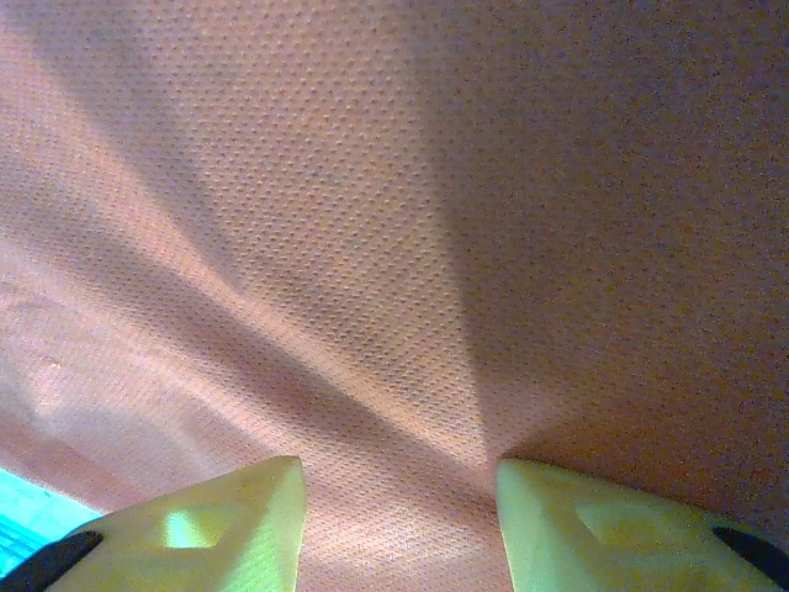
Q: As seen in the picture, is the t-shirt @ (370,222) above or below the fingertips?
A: above
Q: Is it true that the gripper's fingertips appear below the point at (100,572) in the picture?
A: no
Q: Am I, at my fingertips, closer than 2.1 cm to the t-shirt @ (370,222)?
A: no
